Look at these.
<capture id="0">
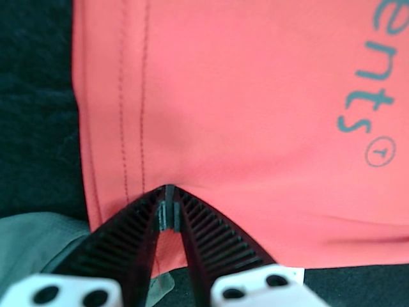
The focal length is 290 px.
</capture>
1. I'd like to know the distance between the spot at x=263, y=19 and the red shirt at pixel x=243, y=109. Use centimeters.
3.5 cm
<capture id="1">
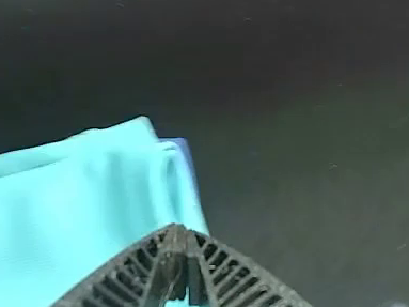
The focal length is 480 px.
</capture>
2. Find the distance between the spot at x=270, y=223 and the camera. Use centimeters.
23.5 cm
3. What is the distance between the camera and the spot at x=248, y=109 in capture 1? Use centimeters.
26.7 cm
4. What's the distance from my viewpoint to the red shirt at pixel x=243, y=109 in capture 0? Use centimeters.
12.0 cm
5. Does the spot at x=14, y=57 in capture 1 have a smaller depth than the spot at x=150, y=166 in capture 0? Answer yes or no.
no
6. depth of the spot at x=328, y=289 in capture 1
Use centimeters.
22.3 cm
